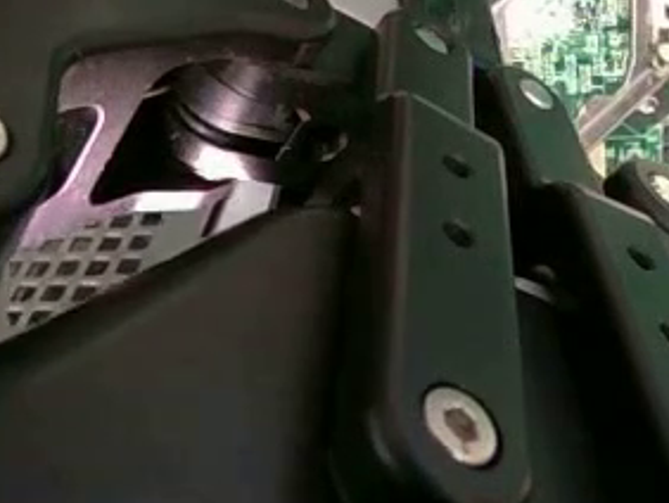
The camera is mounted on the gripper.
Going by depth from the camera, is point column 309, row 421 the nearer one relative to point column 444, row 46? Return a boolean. True
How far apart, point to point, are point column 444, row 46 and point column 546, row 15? 8.5 centimeters.
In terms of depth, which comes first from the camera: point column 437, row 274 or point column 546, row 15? Point column 437, row 274.
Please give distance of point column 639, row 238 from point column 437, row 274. 3.3 centimeters.
